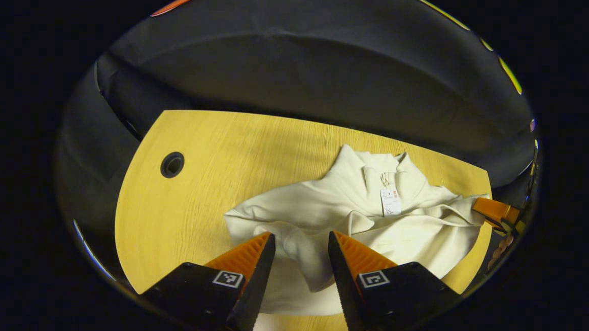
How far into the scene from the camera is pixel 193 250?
0.157 metres

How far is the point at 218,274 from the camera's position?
0.062 meters

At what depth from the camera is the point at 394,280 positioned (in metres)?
0.050

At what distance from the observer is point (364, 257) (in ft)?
0.284

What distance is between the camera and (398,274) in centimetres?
5.3

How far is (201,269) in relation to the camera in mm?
62

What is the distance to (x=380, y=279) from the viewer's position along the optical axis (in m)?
0.054

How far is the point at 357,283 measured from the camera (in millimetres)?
57

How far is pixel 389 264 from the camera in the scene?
0.072 m
